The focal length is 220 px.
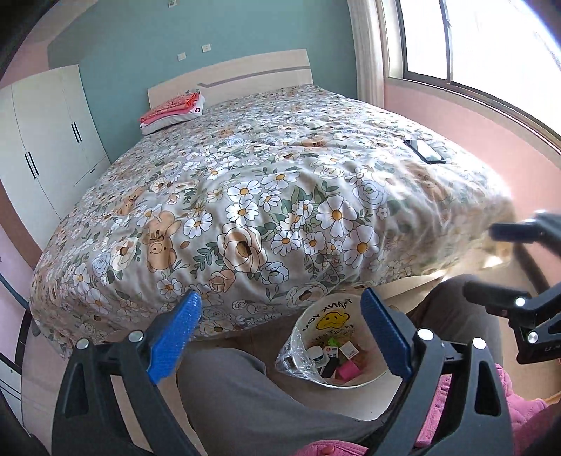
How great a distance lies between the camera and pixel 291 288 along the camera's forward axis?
0.404 meters

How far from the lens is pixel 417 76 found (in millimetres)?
1262

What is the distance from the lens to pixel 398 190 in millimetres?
381

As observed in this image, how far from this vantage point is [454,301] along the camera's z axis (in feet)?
0.935

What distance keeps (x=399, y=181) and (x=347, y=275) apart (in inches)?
9.07

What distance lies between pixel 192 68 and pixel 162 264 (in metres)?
2.327

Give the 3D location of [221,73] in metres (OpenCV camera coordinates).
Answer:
(-0.639, -1.658, 1.701)

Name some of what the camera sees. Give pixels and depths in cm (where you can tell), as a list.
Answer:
- black phone [424, 152]: 52.6 cm
- white trash bin [377, 375]: 36.6 cm
- floral cover [280, 196]: 40.9 cm
- window [491, 45]

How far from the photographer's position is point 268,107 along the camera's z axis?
127.9 cm

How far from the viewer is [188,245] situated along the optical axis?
0.365 m

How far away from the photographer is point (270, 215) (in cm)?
38.7

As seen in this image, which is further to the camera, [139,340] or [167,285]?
[167,285]

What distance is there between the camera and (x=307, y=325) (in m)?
0.545

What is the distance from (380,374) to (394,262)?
264mm

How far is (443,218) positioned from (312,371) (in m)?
0.436

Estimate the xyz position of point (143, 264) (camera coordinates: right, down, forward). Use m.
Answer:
(-0.274, 0.061, 0.353)

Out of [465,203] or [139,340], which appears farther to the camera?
[465,203]

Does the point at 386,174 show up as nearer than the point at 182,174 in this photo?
Yes
